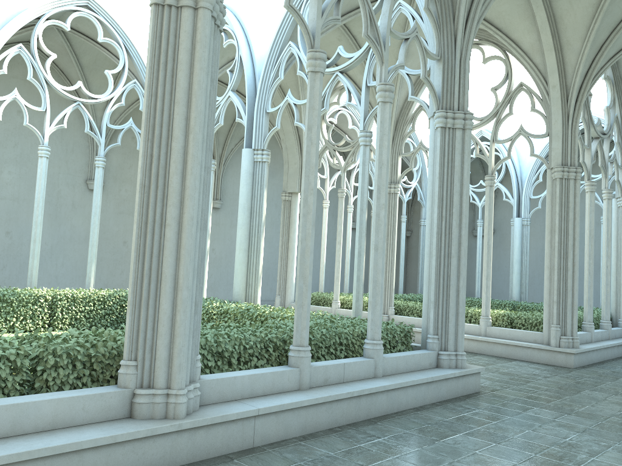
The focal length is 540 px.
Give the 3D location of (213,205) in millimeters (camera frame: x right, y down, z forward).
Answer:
(-3632, -1030, 20070)

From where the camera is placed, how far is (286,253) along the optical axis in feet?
55.8

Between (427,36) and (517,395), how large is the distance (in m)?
5.58

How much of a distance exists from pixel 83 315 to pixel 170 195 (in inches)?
323

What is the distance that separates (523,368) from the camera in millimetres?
10267

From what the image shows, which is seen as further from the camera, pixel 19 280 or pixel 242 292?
pixel 19 280

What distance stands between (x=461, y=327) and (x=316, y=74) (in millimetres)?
4106

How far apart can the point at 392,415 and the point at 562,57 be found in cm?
862

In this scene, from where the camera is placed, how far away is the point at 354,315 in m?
9.01

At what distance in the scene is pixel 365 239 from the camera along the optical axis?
9.12 meters

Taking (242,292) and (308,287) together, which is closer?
(308,287)

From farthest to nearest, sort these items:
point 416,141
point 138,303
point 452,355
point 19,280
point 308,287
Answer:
point 416,141
point 19,280
point 452,355
point 308,287
point 138,303

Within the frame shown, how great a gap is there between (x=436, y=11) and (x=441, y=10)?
0.11m

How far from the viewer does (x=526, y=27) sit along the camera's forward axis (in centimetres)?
1121

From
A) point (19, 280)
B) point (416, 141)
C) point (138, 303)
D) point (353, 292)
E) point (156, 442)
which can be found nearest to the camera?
point (156, 442)

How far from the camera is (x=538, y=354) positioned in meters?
11.1

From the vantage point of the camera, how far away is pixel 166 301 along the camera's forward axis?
4445mm

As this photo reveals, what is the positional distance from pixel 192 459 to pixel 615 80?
561 inches

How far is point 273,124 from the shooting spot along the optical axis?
17433 millimetres

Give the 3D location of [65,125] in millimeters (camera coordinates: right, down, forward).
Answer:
(-5618, -2471, 12348)

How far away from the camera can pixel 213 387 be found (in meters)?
4.92

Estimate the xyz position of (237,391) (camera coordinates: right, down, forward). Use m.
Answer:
(-0.69, 1.50, 5.11)

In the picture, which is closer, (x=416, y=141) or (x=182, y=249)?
(x=182, y=249)
